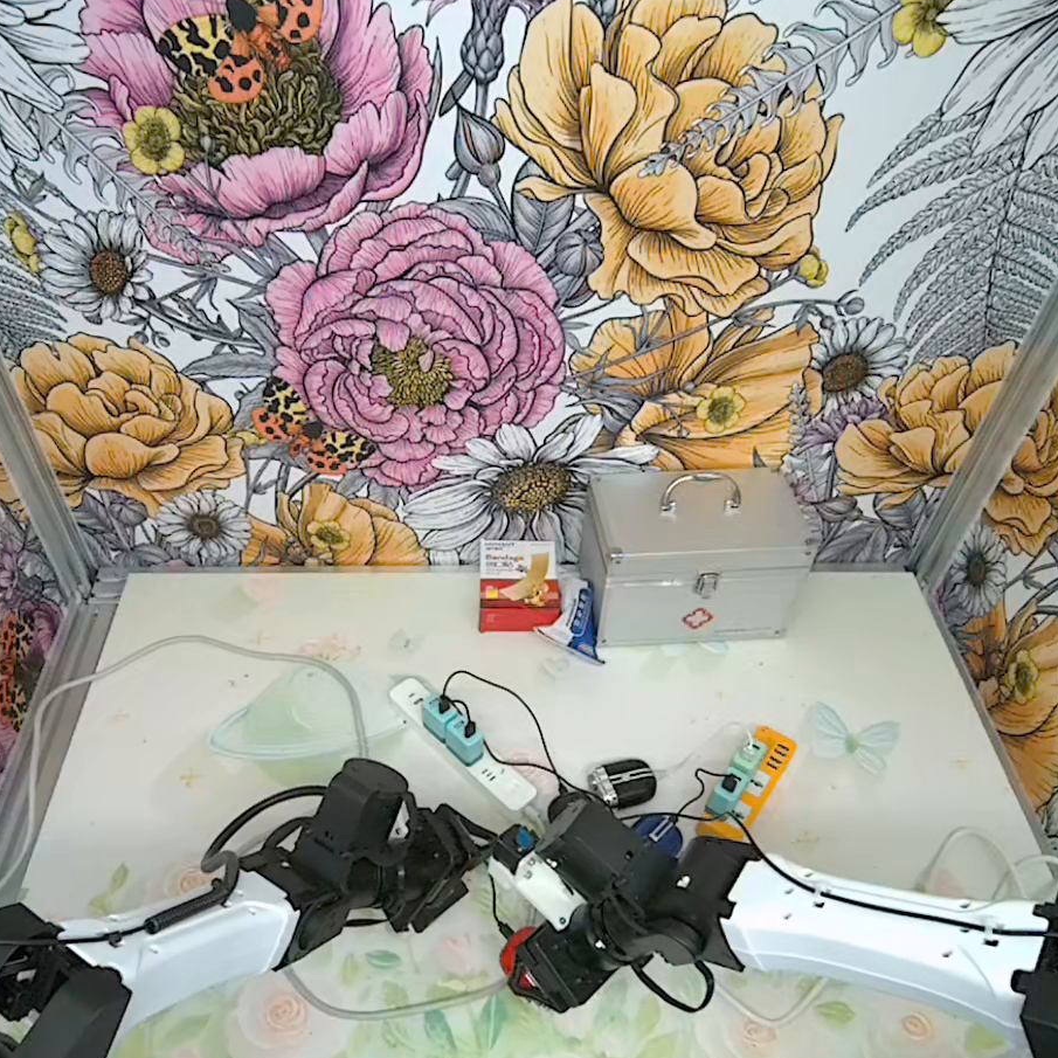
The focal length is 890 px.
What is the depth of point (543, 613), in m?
1.147
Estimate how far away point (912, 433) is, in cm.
110.9
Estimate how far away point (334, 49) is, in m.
0.797
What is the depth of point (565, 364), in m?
1.030
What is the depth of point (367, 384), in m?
1.049
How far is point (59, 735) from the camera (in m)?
1.085
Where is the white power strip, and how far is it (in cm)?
(412, 696), 108.1 cm
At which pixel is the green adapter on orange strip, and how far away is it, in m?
(725, 794), 0.932 m
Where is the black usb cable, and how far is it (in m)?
(548, 766), 1.009 m
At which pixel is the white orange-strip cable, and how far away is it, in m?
(1015, 869), 0.920 m
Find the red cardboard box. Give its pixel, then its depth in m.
(520, 590), 1.166 m
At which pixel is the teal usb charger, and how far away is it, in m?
(450, 728), 0.988 m
